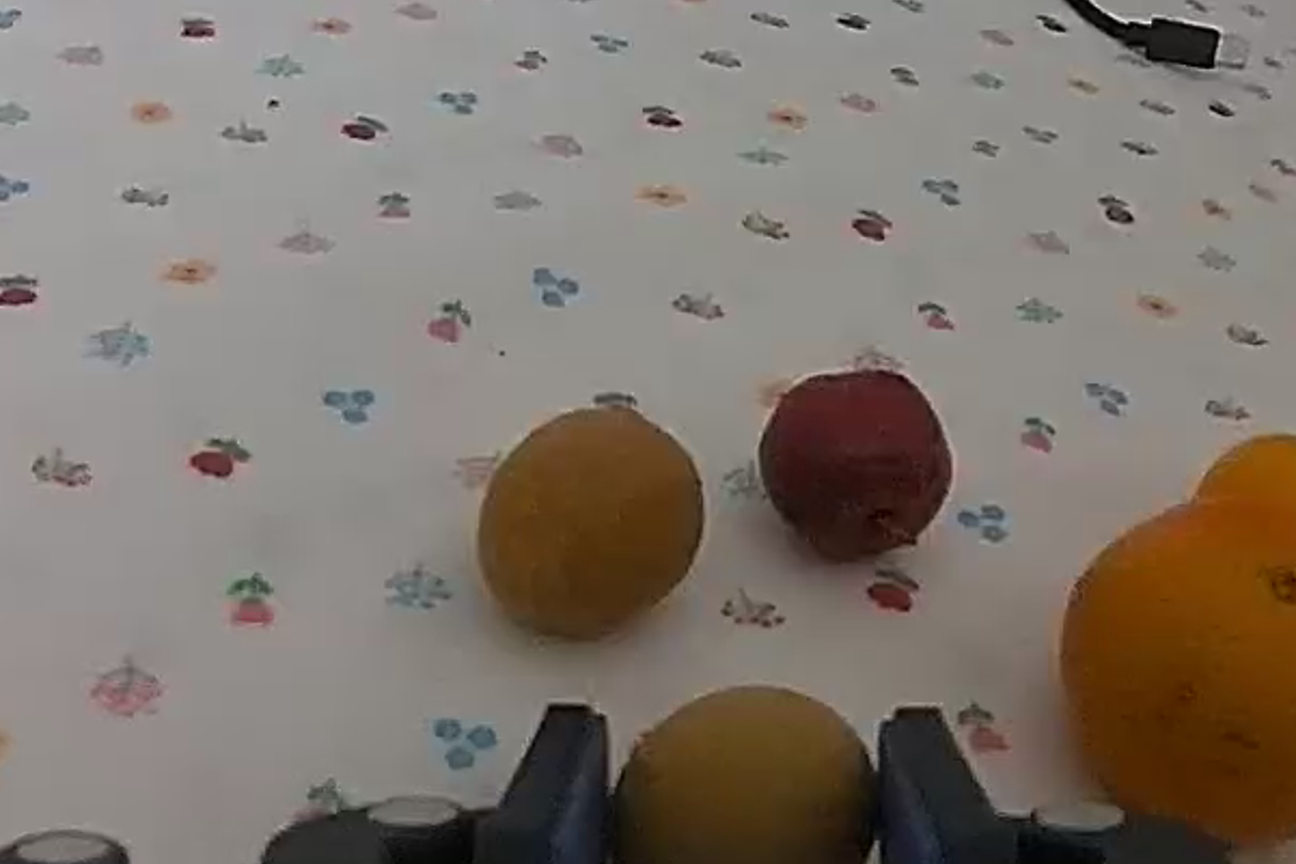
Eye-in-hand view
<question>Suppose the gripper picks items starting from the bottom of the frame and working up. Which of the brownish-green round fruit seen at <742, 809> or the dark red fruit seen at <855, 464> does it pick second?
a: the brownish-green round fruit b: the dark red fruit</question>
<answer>b: the dark red fruit</answer>
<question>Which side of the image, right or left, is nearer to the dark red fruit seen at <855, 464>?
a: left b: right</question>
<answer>b: right</answer>
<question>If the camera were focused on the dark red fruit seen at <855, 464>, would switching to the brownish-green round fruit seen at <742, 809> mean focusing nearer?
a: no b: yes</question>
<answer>b: yes</answer>
